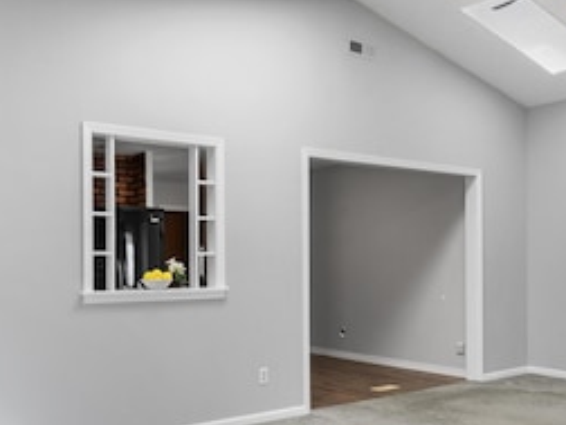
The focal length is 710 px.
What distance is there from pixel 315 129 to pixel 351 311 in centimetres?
336

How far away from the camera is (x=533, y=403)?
576cm

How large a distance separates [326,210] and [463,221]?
7.10 feet

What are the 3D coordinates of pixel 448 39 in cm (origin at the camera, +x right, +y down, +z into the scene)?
(140, -146, 624)

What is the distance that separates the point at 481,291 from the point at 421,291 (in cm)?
83

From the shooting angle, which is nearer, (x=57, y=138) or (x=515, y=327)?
(x=57, y=138)

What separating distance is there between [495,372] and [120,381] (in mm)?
3943

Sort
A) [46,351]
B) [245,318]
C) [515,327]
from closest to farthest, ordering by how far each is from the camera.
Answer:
[46,351] < [245,318] < [515,327]

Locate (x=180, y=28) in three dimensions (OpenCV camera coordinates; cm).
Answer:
(-69, -122, 482)

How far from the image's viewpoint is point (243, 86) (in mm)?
5136

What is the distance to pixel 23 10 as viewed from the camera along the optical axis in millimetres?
4195

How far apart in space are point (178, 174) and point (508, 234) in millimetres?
4688

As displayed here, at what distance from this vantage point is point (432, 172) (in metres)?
6.54

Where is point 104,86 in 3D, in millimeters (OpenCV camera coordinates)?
(-1118, -776, 4481)

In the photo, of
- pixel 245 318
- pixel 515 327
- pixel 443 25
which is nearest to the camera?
pixel 245 318

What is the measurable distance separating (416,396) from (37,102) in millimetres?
3907

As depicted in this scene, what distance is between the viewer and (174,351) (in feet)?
15.4

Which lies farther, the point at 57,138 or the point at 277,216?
the point at 277,216

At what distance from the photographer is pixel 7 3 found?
4.14 m

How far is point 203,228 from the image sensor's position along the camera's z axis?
5.14m

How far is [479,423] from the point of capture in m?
5.09

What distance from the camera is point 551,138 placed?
23.4 ft

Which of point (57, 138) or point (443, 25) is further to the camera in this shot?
point (443, 25)
